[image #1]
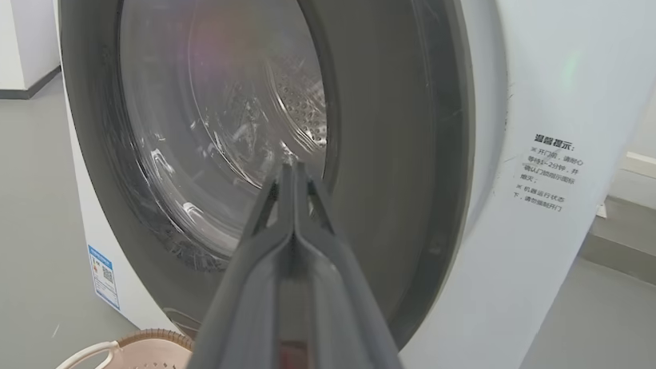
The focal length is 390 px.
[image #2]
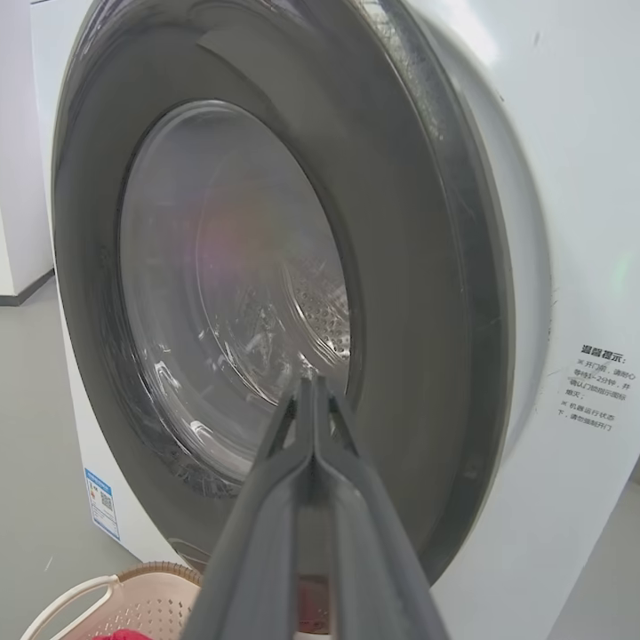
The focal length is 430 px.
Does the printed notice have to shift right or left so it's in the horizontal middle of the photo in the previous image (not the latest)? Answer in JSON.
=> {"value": "left"}
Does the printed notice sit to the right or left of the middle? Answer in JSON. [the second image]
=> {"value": "right"}
